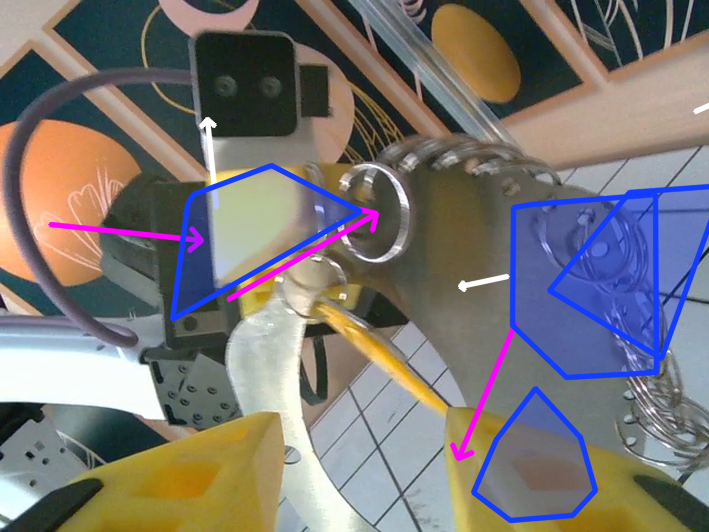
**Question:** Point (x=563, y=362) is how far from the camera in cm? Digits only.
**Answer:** 13.4

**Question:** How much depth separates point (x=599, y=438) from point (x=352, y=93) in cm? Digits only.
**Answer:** 62.1

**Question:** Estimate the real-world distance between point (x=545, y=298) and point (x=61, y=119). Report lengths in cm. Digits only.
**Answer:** 78.6

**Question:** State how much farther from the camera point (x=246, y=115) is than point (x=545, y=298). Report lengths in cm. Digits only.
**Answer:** 5.1

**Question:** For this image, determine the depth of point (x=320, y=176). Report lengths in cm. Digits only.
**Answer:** 11.1

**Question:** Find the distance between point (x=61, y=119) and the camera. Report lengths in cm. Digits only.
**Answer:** 67.4

